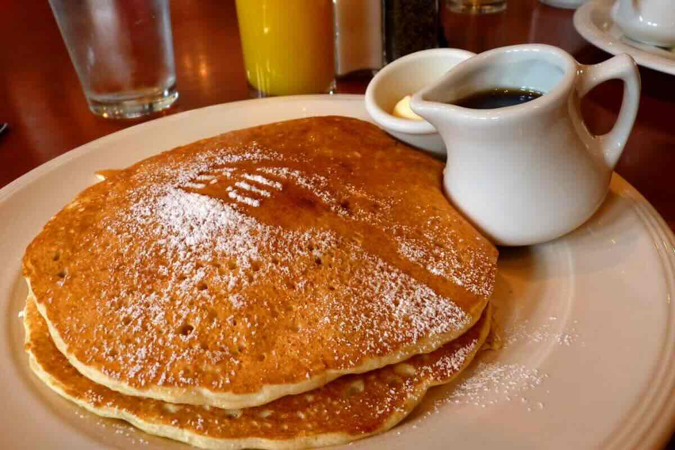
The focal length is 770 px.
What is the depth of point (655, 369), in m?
0.28
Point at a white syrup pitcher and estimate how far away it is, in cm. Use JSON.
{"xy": [527, 141], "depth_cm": 31.3}
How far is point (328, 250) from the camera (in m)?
0.31
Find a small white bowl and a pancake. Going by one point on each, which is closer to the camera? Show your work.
Small white bowl: pixel (408, 85), depth ≈ 41.1 cm
Pancake: pixel (260, 265), depth ≈ 30.7 cm
Depths: 30.7 < 41.1
Closer to the camera: pancake
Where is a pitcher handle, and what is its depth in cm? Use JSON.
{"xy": [628, 101], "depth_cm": 32.8}
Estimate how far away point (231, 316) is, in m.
0.29
